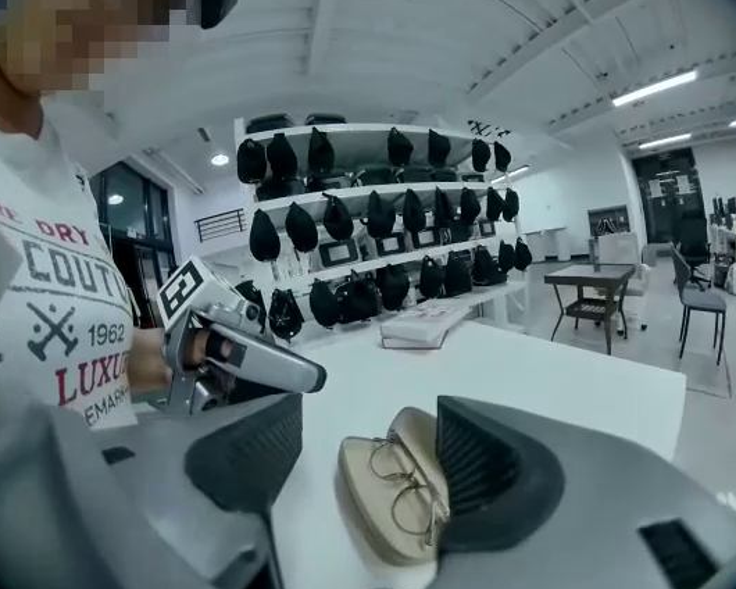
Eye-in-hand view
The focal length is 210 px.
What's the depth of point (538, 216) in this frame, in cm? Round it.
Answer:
around 371 cm
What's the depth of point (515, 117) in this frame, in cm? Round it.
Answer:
around 205 cm
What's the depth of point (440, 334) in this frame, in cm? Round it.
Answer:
around 52 cm
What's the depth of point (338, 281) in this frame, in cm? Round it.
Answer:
around 110 cm
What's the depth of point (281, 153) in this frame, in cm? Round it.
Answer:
around 90 cm
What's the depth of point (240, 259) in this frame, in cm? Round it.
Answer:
around 578 cm
